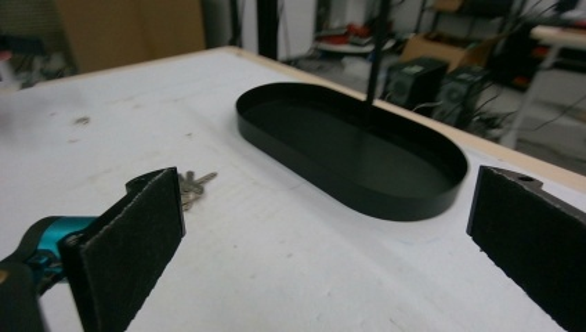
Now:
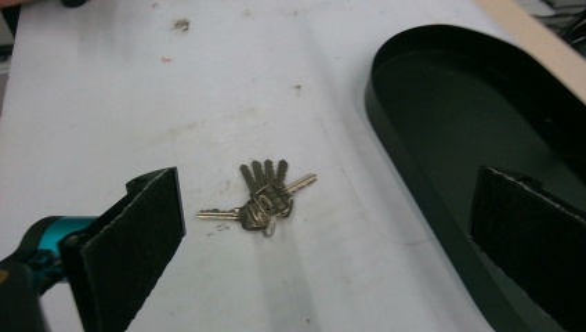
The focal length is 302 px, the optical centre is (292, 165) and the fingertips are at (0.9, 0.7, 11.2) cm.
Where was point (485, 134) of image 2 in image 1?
[320, 129]
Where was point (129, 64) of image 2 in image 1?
[35, 148]
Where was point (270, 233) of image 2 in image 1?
[190, 210]
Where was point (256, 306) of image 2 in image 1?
[193, 251]
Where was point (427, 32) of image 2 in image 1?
[264, 90]
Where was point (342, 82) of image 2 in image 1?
[220, 125]
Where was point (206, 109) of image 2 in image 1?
[118, 160]
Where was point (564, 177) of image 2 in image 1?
[370, 138]
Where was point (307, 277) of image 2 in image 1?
[227, 223]
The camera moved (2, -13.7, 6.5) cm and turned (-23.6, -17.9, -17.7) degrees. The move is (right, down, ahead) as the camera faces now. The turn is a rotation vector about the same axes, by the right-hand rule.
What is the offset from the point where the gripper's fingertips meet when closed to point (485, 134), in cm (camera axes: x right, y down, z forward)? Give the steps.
Match in image 1: (320, 129)
Lens distortion: small
With the camera's turn undone = (320, 129) rotated by (23.6, 17.9, 17.7) degrees = (469, 9)
Shift in y = 9 − 134 = -125 px
Pixels from centre = 9 − 165 = -156 px
Depth = (focal length × move down − pixels from centre × move ahead) ÷ shift = (302 × (-13.7) − (-156) × 6.5) ÷ (-125) = (-4137.4 − (-1014)) ÷ (-125) = -3123.4 ÷ (-125) = 25.0 cm
Right of the camera ≈ 16.2 cm
Down from the camera ≈ -2.6 cm
From the fingertips = (right, down, depth) − fingertips = (16.2, -2.6, 25.0) − (0.9, 0.7, 11.2) = (15.3, -3.3, 13.8) cm
Would closing now pinch that exact spot? no
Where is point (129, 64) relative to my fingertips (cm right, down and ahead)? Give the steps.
Match in image 1: (35, 148)
Lens distortion: small
With the camera's turn undone = (35, 148) rotated by (23.6, 17.9, 17.7) degrees = (175, -35)
Shift in y = -35 − 64 = -99 px
Pixels from centre = -35 − 165 = -200 px
Depth = (focal length × move down − pixels from centre × move ahead) ÷ shift = (302 × (-13.7) − (-200) × 6.5) ÷ (-99) = (-4137.4 − (-1300)) ÷ (-99) = -2837.4 ÷ (-99) = 28.7 cm
Right of the camera ≈ -15.7 cm
Down from the camera ≈ -9.7 cm
From the fingertips = (right, down, depth) − fingertips = (-15.7, -9.7, 28.7) − (0.9, 0.7, 11.2) = (-16.6, -10.4, 17.5) cm
Would closing now pinch that exact spot? no
